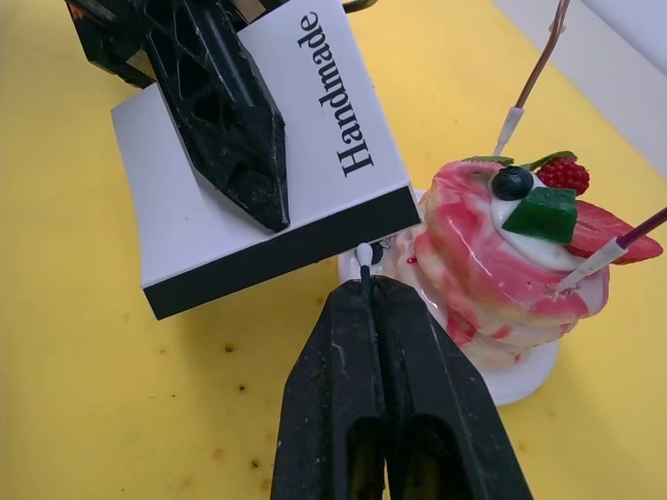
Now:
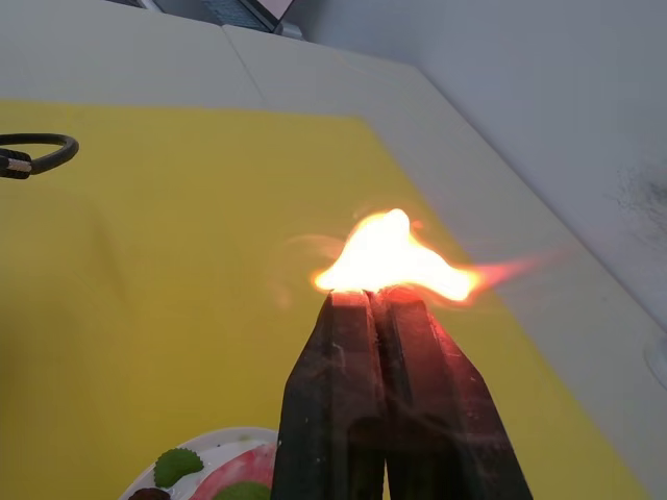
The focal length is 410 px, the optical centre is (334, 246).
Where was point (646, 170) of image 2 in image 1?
out of view
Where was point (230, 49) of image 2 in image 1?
out of view
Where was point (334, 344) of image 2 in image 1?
on the gripper
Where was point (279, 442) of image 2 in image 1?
on the gripper
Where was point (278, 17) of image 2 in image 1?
out of view
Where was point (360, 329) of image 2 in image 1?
on the gripper
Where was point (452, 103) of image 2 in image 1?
out of view
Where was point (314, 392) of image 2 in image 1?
on the gripper
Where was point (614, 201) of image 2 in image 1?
out of view
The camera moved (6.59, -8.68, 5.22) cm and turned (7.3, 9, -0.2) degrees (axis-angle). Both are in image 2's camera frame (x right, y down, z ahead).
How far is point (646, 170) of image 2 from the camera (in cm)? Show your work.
Same point in image 1: out of view, so can't triangulate
Depth by eye ≈ 50.3 cm
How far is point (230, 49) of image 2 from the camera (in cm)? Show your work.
Same point in image 1: out of view, so can't triangulate
Depth by eye ≈ 51.7 cm
